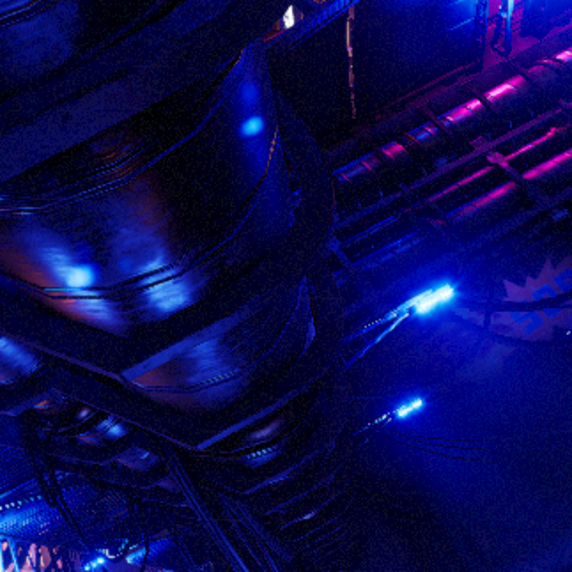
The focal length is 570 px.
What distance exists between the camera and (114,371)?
2.62 metres

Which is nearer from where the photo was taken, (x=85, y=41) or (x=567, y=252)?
(x=85, y=41)

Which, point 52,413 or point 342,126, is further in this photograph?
point 342,126

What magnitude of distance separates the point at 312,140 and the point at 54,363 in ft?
8.99

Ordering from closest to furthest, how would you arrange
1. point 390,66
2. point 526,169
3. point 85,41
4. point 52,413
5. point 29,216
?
point 85,41 < point 29,216 < point 52,413 < point 390,66 < point 526,169

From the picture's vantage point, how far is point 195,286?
8.68 feet

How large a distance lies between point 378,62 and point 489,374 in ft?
55.2

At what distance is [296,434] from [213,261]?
3.52 m

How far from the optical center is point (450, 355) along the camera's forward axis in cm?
2835

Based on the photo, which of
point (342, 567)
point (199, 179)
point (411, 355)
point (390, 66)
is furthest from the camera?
point (411, 355)

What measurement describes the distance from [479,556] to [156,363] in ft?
78.8

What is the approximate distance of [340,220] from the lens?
16.6 m

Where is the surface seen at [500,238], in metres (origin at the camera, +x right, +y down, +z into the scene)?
(5.37, -1.40, 15.98)

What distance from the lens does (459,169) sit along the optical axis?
17.0 metres

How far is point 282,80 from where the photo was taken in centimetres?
1415

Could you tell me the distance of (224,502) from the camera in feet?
28.4

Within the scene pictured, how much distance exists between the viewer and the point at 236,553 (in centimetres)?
653

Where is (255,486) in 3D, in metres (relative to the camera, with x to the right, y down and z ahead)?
(-0.34, 1.83, 5.77)

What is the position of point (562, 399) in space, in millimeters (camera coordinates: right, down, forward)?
(10277, 4009, 25370)

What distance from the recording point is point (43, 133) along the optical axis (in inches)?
53.0

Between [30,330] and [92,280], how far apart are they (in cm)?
68

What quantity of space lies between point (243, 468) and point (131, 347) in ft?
12.3
